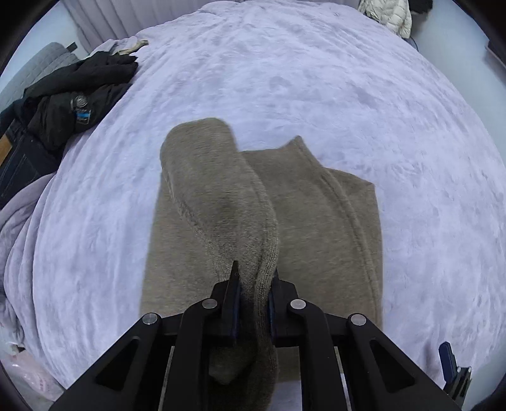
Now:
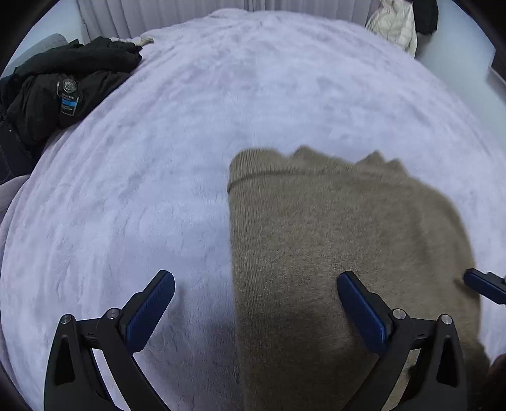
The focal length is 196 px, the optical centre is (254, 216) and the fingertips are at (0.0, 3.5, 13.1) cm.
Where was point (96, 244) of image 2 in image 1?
[118, 213]
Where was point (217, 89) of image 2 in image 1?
[192, 101]
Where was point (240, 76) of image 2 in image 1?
[210, 87]
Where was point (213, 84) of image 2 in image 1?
[191, 95]
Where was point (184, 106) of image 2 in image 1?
[170, 116]
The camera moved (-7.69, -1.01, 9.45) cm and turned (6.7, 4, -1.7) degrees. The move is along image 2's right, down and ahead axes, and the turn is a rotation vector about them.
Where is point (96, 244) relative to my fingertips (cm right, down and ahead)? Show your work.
Match in image 1: (118, 213)
Lens distortion: too large to triangulate
Estimated depth ≈ 13.9 cm
Right of the camera ≈ -15.0 cm
Down from the camera ≈ 2.7 cm
Offset = (right, down, depth) − fingertips = (-15.0, 2.7, 13.9) − (0.0, 3.5, 13.1) = (-15.0, -0.8, 0.8) cm
Between the fingers? no
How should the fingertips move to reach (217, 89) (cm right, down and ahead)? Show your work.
Match in image 1: (192, 101)
Lens distortion: too large to triangulate
Estimated depth ≈ 21.5 cm
Right of the camera ≈ -4.9 cm
Down from the camera ≈ -16.6 cm
Offset = (right, down, depth) − fingertips = (-4.9, -16.6, 21.5) − (0.0, 3.5, 13.1) = (-4.9, -20.1, 8.4) cm
Between the fingers? no
